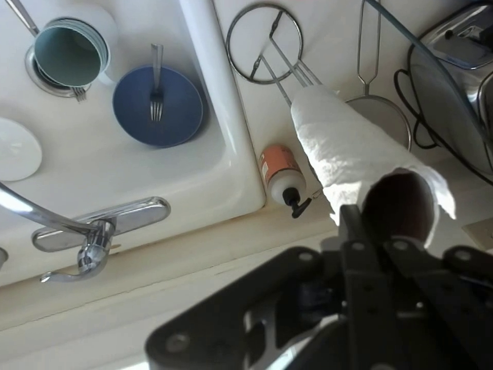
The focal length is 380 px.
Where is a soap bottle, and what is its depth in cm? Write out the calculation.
Pixel: (284, 180)
Opposite edges: (267, 189), (301, 172)
Size in pixels = sqrt((301 - 267)^2 + (189 - 172)^2) = 38 px
Physical size ≈ 6.5 cm
Distance = focal length * physical size / size in pixels = 380 * 6.5 / 38 = 65.0 cm
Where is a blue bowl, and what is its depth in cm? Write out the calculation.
Pixel: (168, 132)
Opposite edges: (112, 103), (203, 110)
Size in pixels = sqrt((203 - 112)^2 + (110 - 103)^2) = 91 px
Physical size ≈ 17.1 cm
Distance = focal length * physical size / size in pixels = 380 * 17.1 / 91 = 71.4 cm
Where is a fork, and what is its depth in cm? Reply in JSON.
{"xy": [156, 48], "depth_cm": 65.1}
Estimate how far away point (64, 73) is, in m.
0.568
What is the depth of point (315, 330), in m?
0.123
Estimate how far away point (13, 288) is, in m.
0.783
